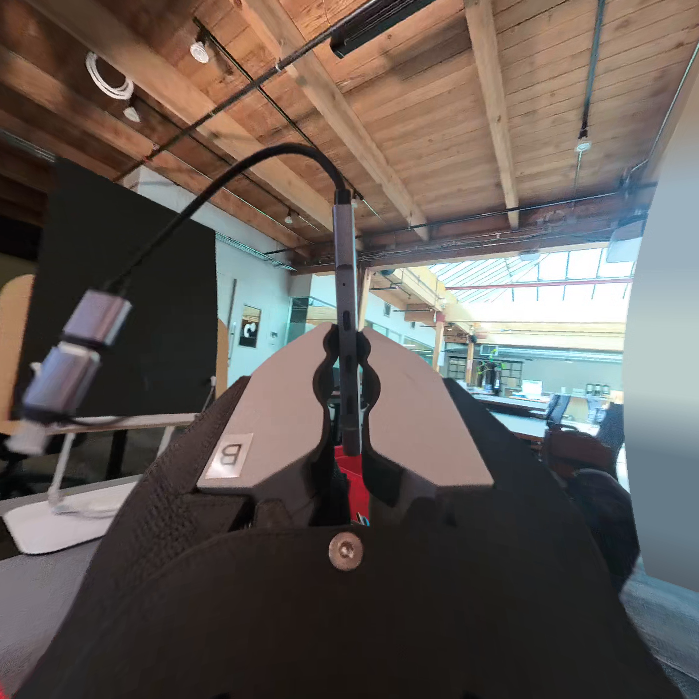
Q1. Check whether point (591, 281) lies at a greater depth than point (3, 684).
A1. Yes

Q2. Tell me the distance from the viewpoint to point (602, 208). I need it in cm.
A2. Its depth is about 351 cm.

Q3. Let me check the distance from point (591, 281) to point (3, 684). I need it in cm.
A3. About 621 cm apart.

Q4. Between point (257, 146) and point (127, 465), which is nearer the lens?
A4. Point (127, 465) is the nearer one.

